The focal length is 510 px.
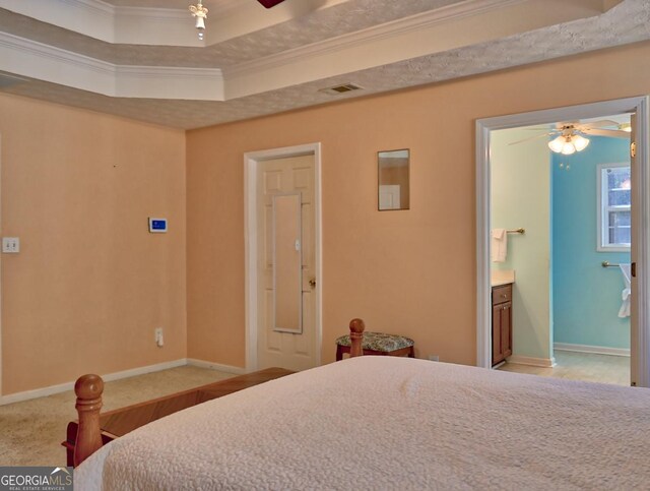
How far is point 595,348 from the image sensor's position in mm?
5789

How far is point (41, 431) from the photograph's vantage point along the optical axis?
337cm

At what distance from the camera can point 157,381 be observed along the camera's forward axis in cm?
468

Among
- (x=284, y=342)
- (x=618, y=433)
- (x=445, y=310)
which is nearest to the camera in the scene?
(x=618, y=433)

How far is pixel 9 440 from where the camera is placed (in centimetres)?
322

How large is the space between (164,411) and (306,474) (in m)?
1.51

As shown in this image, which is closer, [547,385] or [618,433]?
[618,433]

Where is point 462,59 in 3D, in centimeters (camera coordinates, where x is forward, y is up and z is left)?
(331, 120, -89)

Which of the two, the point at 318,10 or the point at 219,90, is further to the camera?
the point at 219,90

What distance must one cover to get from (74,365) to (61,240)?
1.09 metres

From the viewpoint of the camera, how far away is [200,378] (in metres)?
4.80

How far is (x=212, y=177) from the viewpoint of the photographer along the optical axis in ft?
17.2

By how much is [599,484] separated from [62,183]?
4470mm

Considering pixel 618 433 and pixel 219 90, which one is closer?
pixel 618 433

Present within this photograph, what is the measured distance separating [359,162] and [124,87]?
6.57 ft

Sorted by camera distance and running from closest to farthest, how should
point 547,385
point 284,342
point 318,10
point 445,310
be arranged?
point 547,385 → point 318,10 → point 445,310 → point 284,342

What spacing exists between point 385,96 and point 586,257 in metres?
3.36

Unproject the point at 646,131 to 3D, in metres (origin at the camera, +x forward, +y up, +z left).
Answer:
(3.02, 0.67, -1.90)

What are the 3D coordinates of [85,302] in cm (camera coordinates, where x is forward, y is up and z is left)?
(457, -51, 213)

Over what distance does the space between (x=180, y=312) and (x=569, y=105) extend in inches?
160

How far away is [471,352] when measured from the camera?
3666 mm

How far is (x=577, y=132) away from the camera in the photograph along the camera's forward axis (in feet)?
15.8

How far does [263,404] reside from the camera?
1.63 metres
